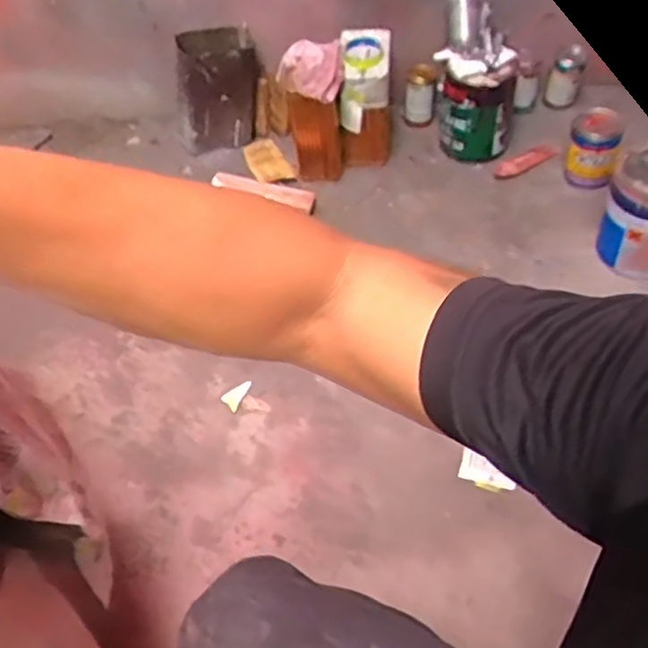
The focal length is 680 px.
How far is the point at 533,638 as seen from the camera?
0.88 metres

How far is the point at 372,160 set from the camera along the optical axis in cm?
159.1

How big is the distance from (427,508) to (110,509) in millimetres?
485

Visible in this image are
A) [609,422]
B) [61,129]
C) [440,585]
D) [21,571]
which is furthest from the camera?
[61,129]

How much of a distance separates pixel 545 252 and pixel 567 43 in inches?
21.66

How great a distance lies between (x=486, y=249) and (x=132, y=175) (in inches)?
48.69

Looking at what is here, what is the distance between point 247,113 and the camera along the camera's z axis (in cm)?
157.7

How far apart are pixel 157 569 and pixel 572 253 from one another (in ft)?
3.33

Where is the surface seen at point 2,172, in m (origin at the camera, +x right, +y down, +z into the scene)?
(-0.122, -0.057, 0.256)

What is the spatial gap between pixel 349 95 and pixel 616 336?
1232mm

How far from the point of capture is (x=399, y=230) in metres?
1.49

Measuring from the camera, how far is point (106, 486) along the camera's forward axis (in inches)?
42.25

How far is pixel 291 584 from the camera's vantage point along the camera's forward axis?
694 millimetres

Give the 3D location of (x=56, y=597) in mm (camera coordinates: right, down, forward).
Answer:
(-240, 245, 607)

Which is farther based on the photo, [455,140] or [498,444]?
[455,140]

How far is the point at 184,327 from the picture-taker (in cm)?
32.9

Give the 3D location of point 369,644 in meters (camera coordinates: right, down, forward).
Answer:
(0.042, 0.298, 0.628)

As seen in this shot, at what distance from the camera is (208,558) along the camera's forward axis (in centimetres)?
99.1

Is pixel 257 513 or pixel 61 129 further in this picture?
pixel 61 129

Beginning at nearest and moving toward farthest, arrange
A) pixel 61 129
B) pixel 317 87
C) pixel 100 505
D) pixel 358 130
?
pixel 100 505 < pixel 317 87 < pixel 358 130 < pixel 61 129

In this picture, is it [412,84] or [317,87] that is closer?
[317,87]

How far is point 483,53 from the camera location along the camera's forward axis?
4.530 feet

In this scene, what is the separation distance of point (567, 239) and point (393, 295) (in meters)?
1.20
